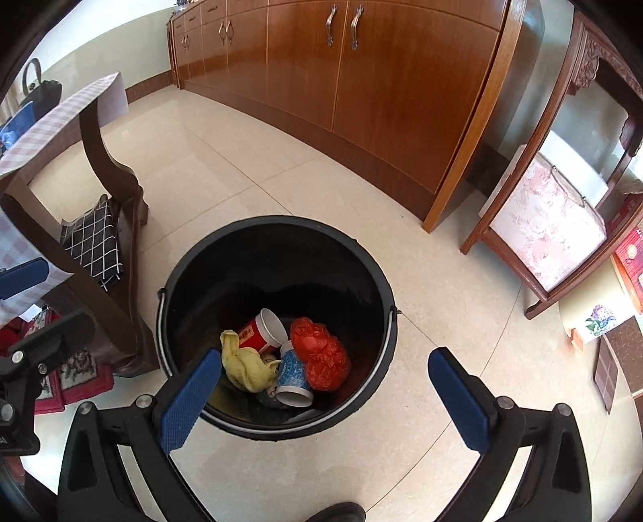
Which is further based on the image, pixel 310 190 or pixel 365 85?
pixel 310 190

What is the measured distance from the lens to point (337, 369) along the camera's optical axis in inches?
11.48

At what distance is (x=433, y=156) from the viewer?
493 millimetres

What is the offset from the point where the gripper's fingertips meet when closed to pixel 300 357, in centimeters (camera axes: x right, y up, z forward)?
(-3.3, -7.1, 18.4)

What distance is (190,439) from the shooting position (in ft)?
1.077

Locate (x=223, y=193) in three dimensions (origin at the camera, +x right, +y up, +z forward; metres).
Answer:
(-0.299, 0.246, 0.654)

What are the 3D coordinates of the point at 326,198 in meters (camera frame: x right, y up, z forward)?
(0.005, 0.219, 0.665)

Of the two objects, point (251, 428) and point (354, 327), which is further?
point (354, 327)

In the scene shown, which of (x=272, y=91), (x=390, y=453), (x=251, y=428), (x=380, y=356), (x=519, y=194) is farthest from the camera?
(x=272, y=91)

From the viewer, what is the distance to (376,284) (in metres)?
0.250

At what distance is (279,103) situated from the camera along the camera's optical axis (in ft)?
2.479

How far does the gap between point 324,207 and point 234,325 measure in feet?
1.318

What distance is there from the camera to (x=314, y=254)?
12.39 inches

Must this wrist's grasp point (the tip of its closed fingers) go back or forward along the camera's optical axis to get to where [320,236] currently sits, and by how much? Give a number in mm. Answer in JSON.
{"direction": "forward", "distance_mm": 156}

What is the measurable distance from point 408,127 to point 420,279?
1.208 feet

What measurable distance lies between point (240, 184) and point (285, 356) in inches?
21.80

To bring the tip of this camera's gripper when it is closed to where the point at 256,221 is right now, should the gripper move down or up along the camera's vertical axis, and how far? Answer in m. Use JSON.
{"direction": "up", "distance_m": 0.103}

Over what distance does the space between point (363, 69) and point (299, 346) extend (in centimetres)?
64.2

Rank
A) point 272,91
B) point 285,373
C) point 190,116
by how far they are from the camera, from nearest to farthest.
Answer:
point 285,373 < point 272,91 < point 190,116

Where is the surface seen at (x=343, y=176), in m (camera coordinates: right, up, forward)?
(0.057, 0.315, 0.726)

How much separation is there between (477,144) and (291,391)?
574mm

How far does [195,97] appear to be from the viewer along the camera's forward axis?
1193 mm

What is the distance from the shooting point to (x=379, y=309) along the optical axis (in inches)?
9.79

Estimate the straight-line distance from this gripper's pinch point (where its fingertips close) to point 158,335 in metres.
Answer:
0.176

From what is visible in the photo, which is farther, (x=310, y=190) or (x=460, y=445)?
(x=310, y=190)

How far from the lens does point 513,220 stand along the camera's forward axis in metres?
0.459

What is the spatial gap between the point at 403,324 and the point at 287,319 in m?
0.235
